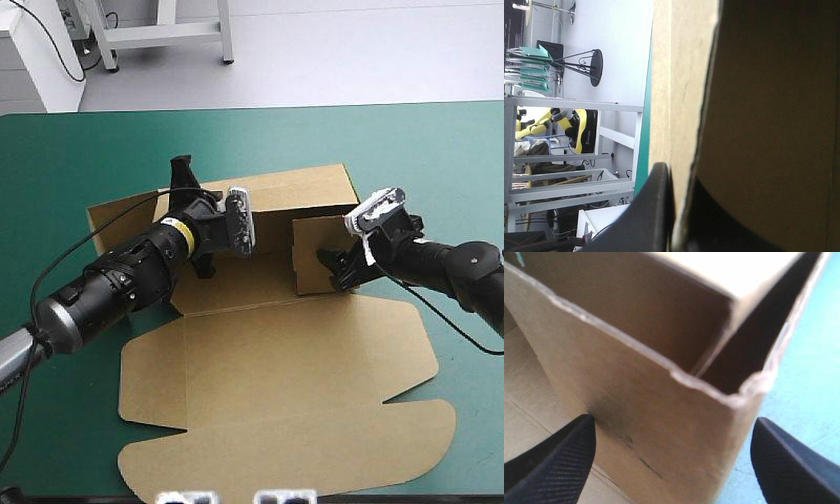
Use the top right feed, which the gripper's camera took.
Input: How far off is point [612, 44] from whoever took this picture?
Output: 3.3m
Input: Measure the straight-line distance from point [540, 38] to point [567, 229].
Output: 3.7m
Input: Estimate the real-world distance between point [612, 44] and point [595, 33].
Output: 0.7m
Input: Need depth of point [540, 38] from the camera.
Output: 5.1m
Input: Distance of point [567, 229] from the lens?
Output: 3.0m
Input: Camera distance of point [613, 140]?
Output: 2.8m
Input: Does point [606, 139] sit beyond the 2m mark from the camera? Return a boolean.
Output: True
Input: Has point [600, 35] got more than 8m of space between it and the camera? Return a boolean.
Output: False
